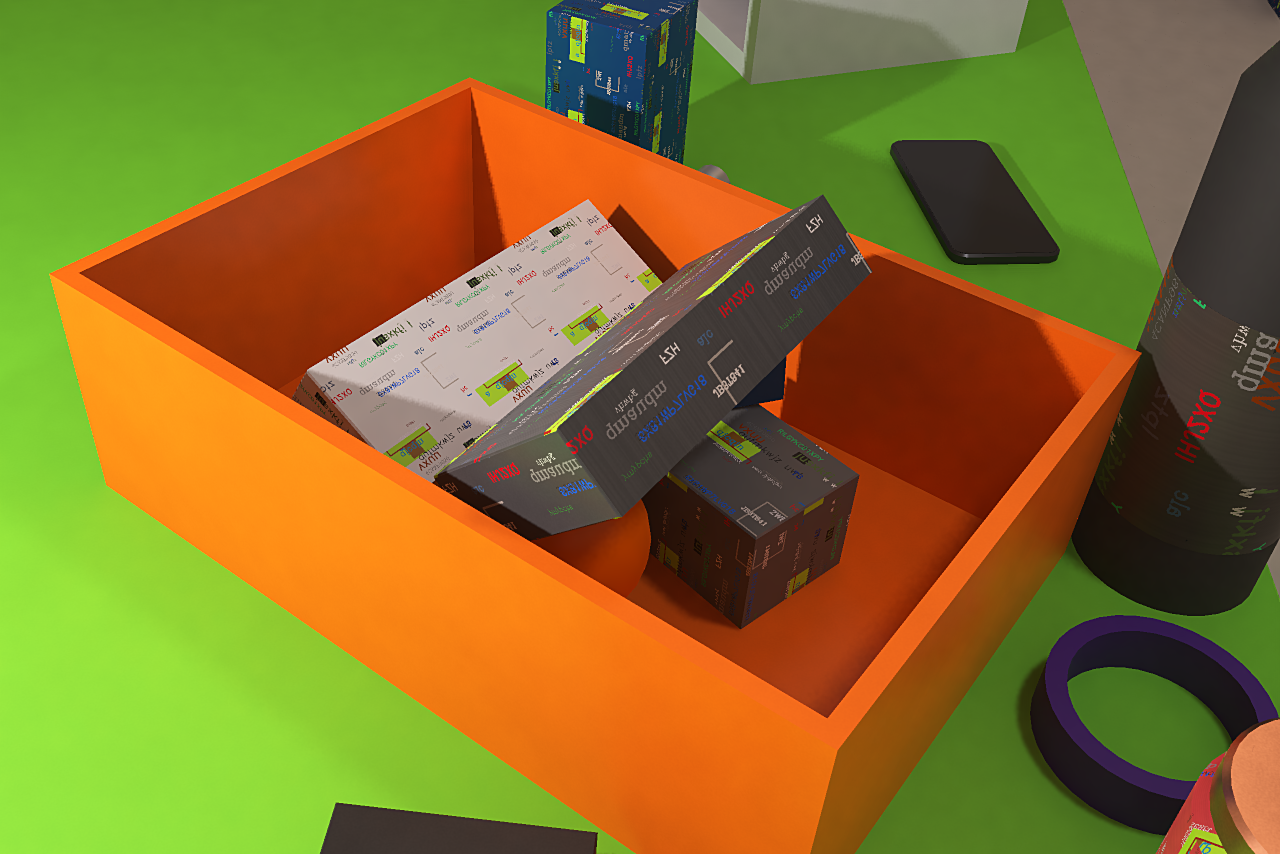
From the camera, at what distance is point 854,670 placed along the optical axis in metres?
0.560

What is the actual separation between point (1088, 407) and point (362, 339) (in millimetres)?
303

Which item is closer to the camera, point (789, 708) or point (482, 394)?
point (789, 708)

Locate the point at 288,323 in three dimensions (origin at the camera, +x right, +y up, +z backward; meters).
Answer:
(-0.179, 0.053, -0.666)

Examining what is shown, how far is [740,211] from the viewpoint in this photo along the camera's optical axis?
2.079 ft

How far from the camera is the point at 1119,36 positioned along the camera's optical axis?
288.1 cm

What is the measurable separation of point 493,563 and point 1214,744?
318mm

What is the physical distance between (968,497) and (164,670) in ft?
1.234

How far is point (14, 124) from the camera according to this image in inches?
34.79

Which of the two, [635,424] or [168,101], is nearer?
[635,424]

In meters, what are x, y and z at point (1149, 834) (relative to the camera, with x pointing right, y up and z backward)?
(0.199, -0.159, -0.510)

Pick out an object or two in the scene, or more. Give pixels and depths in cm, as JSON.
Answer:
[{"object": "box", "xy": [751, 514], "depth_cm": 54.8}]

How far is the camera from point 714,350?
1.517ft

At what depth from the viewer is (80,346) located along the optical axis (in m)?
0.562

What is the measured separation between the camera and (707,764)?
0.430m

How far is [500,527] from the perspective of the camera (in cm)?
44.7

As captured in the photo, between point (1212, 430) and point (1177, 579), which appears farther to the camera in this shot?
point (1177, 579)

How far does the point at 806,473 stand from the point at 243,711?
0.255 m
